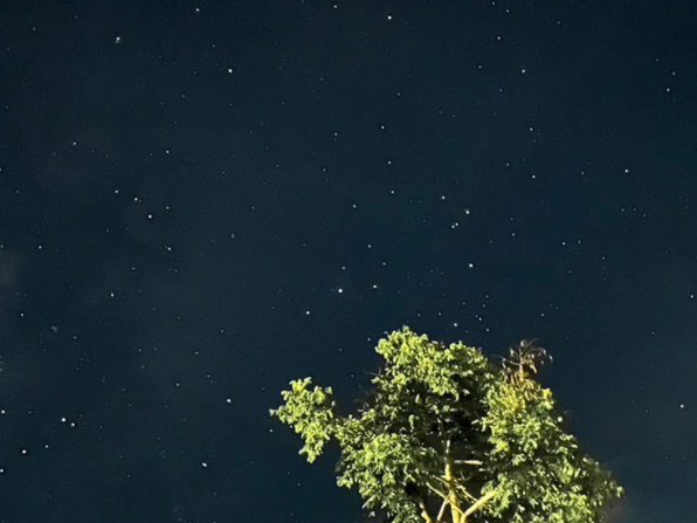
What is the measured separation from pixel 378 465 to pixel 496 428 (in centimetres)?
220

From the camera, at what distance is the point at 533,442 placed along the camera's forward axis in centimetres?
1499

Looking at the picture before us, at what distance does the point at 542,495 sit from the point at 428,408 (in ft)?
8.06

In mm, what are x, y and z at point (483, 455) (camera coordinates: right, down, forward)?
(2470, 3663, 15930)

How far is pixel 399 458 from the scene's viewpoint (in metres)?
15.1

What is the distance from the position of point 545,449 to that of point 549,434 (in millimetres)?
413

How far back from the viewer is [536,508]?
15.8 m

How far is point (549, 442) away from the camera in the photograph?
604 inches

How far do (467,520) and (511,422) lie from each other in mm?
2274

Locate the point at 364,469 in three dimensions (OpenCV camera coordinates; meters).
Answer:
(0.26, 3.91, 15.70)

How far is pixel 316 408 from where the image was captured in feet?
51.3

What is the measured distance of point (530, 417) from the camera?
1515 cm

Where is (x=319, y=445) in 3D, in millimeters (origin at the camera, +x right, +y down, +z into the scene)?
(-554, 3447, 15556)

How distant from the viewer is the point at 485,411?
1620 centimetres

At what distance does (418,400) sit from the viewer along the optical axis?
52.7ft

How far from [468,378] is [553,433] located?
1.84 metres

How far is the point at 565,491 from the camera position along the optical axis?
50.1 feet

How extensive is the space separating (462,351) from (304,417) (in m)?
3.23
